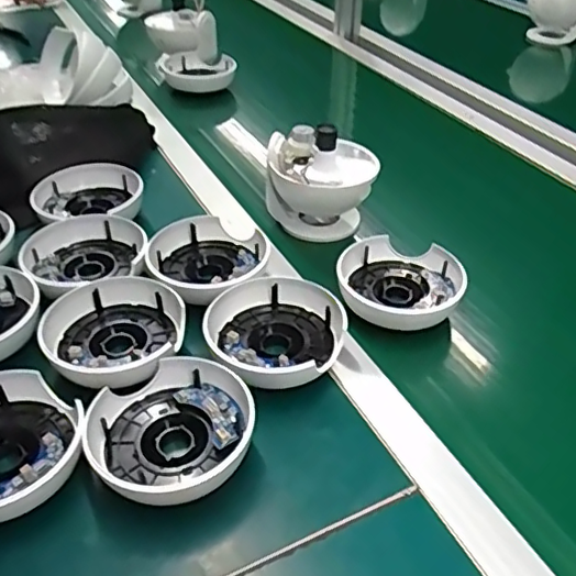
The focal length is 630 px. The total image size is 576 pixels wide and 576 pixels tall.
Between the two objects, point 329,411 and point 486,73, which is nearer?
point 329,411

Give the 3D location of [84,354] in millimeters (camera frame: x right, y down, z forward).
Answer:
(-168, 55, 515)

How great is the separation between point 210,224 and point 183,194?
205 mm

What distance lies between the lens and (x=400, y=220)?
140.1cm

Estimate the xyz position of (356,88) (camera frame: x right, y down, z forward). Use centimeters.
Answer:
(14.8, -43.0, 135.4)

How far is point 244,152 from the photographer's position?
111.0cm

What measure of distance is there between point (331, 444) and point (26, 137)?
0.528m

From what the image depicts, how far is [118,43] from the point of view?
1.450m

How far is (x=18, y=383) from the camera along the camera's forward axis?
18.83 inches

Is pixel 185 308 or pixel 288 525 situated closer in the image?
pixel 288 525

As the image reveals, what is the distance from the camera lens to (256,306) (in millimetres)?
566

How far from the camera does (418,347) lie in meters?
0.591

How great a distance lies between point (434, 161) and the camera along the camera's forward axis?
1332 millimetres

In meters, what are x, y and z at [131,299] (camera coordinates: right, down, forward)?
(-0.143, 0.011, 0.572)

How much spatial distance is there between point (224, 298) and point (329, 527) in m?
0.216

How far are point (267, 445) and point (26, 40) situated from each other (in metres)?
1.164

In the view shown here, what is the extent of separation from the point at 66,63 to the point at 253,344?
0.634 m

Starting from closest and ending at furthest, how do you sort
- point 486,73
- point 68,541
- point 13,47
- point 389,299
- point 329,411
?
point 68,541 → point 329,411 → point 389,299 → point 13,47 → point 486,73

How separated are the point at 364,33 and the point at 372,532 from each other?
1.089 metres

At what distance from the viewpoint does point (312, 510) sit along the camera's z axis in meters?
0.430

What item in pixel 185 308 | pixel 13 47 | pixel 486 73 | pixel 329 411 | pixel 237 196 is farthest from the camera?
pixel 486 73

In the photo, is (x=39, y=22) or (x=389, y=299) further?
(x=39, y=22)

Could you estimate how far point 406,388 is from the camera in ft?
1.922
